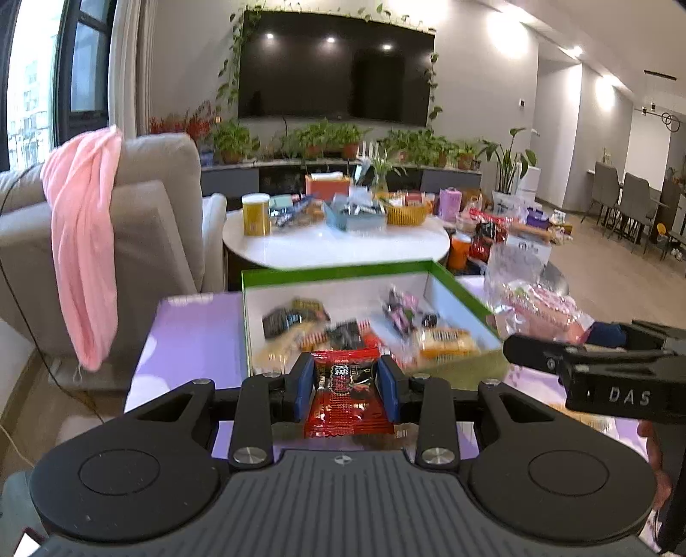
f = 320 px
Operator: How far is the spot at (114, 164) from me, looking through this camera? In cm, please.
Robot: Its depth is about 40.5 centimetres.
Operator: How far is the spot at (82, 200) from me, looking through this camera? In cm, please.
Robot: Its depth is about 34.7 centimetres.
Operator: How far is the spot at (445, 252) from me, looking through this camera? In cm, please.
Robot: Its depth is about 93.8 centimetres.
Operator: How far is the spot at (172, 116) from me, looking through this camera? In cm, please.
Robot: Its depth is about 195.8 centimetres.
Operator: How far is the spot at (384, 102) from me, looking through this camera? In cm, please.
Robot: Its depth is about 235.4 centimetres.
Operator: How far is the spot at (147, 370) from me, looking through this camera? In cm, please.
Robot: Its depth is about 31.9 centimetres.
